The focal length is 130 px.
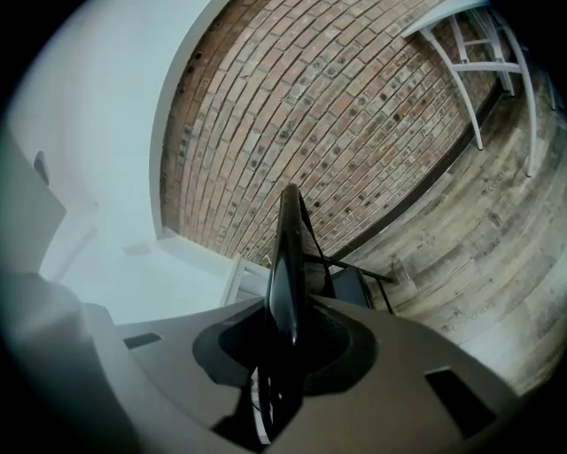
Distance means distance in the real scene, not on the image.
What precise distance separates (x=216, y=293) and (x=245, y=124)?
115.4 centimetres

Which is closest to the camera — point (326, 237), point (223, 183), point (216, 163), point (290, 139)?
point (290, 139)

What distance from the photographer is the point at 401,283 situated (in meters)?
0.54

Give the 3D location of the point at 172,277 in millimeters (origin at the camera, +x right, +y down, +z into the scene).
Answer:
(-886, 379, 818)

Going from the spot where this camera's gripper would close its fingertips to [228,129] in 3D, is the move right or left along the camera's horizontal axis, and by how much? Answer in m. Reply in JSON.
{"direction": "left", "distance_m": 0.262}

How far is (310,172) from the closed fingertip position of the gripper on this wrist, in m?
0.63

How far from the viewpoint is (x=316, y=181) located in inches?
25.51

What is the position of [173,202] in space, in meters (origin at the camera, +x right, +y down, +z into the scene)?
(-0.815, -0.192, 0.784)

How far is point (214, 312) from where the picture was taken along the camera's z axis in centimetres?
6.7

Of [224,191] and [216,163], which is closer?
[216,163]

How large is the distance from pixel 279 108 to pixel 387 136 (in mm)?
507

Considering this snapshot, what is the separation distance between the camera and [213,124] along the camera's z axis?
19.20 inches

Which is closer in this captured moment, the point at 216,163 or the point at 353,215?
the point at 216,163

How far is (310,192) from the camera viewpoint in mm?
693

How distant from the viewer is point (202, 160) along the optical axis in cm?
60.0

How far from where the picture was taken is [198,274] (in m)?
0.94

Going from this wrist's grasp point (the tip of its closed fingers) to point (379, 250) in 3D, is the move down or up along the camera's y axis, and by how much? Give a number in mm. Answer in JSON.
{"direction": "down", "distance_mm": 83}

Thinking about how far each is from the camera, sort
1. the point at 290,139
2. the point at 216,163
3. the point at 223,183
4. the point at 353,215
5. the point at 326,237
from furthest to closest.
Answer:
the point at 326,237 → the point at 353,215 → the point at 223,183 → the point at 216,163 → the point at 290,139

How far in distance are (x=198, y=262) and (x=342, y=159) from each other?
1248 mm

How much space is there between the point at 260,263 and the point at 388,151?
1193mm

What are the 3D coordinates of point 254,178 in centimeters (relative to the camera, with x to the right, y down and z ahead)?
(-16.5, -26.4, 66.1)

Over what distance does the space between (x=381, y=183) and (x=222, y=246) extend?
119.5 centimetres

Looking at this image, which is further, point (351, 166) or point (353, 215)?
point (353, 215)

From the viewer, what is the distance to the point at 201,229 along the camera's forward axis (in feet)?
3.05

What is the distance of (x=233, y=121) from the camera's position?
1.578 feet

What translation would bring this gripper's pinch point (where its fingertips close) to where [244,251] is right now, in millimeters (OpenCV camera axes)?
(-337, 128, 946)

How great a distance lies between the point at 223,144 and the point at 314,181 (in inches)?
19.13
